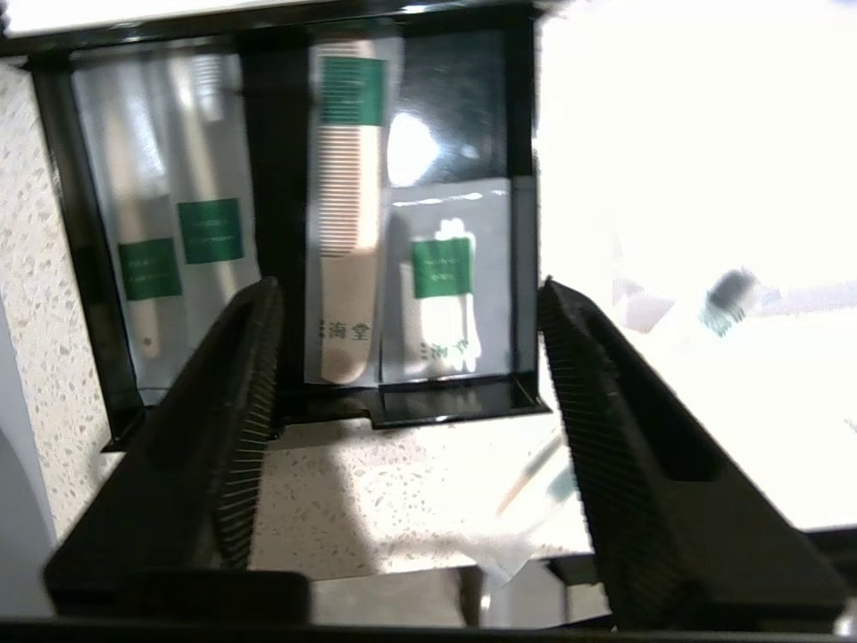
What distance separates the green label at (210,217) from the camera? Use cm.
It's roughly 27.1 centimetres from the lens.
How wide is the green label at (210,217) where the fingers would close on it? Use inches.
Maybe 1.1 inches.
